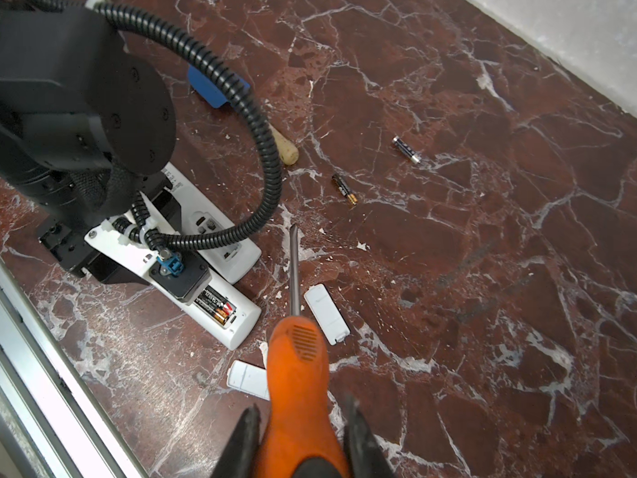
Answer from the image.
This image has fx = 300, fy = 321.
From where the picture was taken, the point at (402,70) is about 45.1 cm away.
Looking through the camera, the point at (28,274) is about 32.6 cm away.
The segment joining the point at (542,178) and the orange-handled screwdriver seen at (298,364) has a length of 44.0 cm.
